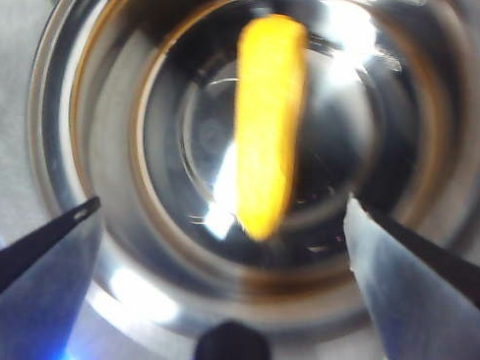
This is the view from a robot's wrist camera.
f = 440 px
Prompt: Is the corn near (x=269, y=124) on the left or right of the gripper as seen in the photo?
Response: right

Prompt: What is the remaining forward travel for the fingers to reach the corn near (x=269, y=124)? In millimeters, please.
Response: 111mm

